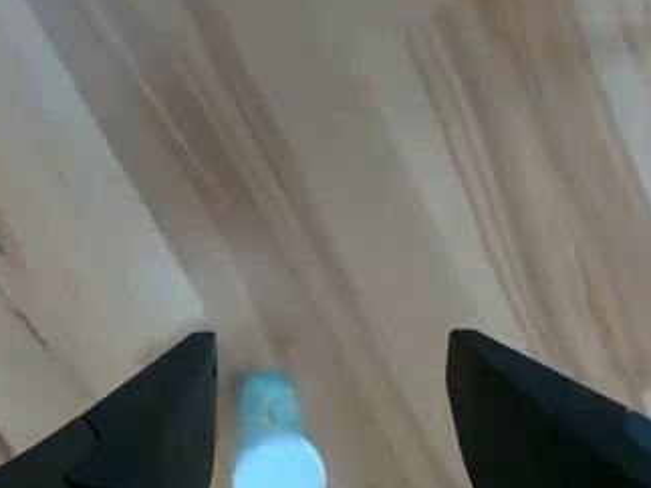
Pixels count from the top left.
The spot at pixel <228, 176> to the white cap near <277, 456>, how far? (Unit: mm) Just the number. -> 95
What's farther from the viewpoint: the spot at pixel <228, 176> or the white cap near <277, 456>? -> spot at pixel <228, 176>
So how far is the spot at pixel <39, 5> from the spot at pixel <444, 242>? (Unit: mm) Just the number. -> 160
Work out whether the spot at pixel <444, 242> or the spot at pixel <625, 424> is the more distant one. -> spot at pixel <444, 242>
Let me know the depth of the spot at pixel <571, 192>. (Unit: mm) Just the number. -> 246
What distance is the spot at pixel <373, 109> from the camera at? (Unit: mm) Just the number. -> 228
